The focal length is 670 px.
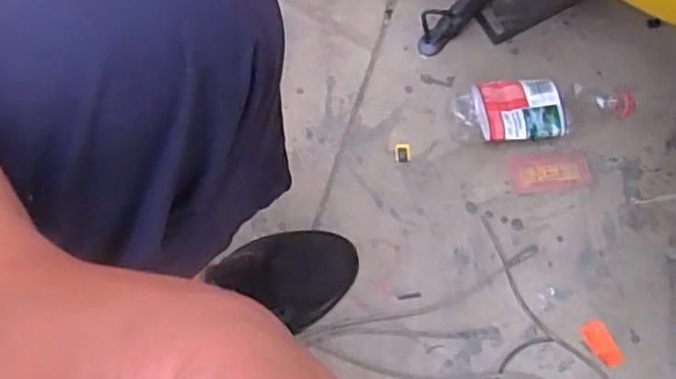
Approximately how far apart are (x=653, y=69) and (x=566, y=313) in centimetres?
32.8

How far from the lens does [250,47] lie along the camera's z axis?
28.6 centimetres

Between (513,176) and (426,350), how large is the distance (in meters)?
0.22

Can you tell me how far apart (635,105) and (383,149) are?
0.998 feet

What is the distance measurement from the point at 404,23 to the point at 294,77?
157 mm

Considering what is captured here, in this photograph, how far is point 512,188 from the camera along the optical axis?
76.6 cm

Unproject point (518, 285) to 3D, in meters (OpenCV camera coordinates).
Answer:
(0.196, 0.105, 0.730)

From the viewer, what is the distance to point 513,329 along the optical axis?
2.339 feet

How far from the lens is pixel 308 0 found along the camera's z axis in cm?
85.3

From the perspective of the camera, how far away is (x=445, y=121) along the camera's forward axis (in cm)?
79.4

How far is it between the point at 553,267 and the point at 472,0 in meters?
0.32

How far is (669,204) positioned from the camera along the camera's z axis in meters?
0.76

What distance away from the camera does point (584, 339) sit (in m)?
0.71

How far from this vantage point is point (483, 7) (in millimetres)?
801

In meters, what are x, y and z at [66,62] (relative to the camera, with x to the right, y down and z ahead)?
(-0.105, -0.049, 0.260)

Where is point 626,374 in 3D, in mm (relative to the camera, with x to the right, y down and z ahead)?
(299, 192, 695)

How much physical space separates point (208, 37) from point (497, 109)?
54.2 cm

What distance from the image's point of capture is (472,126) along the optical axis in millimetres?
780

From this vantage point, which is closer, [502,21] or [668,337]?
[668,337]

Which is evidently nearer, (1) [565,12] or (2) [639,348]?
(2) [639,348]

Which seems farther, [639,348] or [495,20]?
[495,20]
